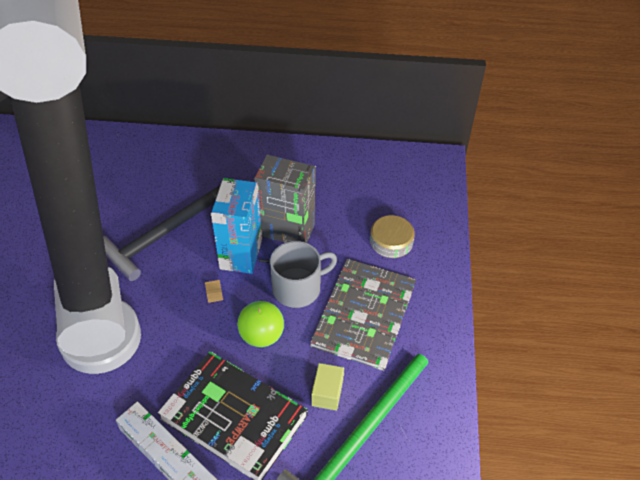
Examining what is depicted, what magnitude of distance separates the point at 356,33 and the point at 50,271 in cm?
191.3

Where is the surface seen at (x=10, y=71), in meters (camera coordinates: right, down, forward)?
(-0.336, -0.183, 0.824)

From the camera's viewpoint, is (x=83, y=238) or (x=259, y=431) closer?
(x=83, y=238)

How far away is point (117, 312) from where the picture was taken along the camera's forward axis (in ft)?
4.08

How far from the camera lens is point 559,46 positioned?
297.1 centimetres

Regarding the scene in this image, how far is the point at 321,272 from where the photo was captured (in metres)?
1.42

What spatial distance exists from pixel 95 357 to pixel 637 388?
1.46m

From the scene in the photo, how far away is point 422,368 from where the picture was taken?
4.270 ft

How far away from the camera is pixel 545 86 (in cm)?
282.0

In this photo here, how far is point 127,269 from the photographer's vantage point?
4.645 feet

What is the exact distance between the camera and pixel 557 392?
2036 mm

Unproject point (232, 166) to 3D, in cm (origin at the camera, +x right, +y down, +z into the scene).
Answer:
(-18.7, -15.7, 161.9)

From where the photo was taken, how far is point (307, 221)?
1.45m

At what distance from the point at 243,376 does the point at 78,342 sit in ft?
0.90

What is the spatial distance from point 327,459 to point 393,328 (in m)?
0.27

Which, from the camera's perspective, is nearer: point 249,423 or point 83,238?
point 83,238

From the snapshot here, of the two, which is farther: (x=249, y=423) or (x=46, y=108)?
(x=249, y=423)
